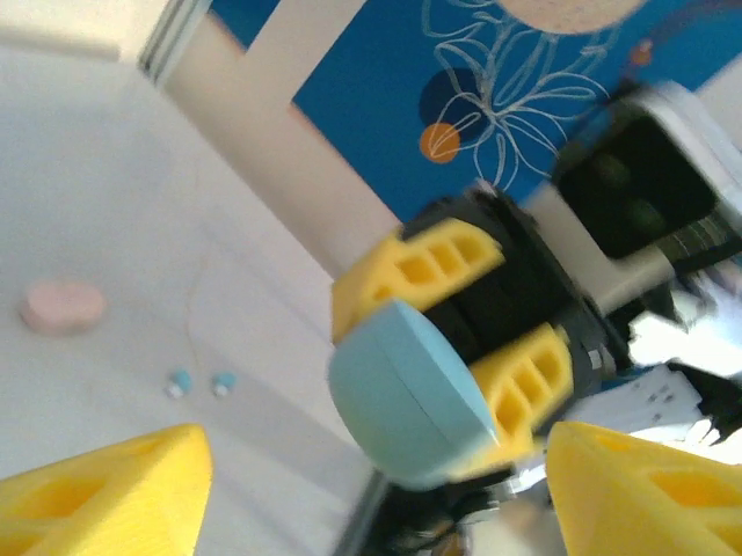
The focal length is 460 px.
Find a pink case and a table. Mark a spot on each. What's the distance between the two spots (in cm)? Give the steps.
Pink case: pixel (62, 306), depth ≈ 38.5 cm
Table: pixel (117, 174), depth ≈ 56.0 cm
Gap across the image ≈ 16.0 cm
Depth gap = 56.0 − 38.5 = 17.5 cm
Total distance = √(gap across the image² + depth gap²) = √(16.0² + 17.5²) = 23.7 cm
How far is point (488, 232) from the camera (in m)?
0.162
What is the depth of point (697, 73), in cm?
57.7
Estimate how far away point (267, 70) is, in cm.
76.0
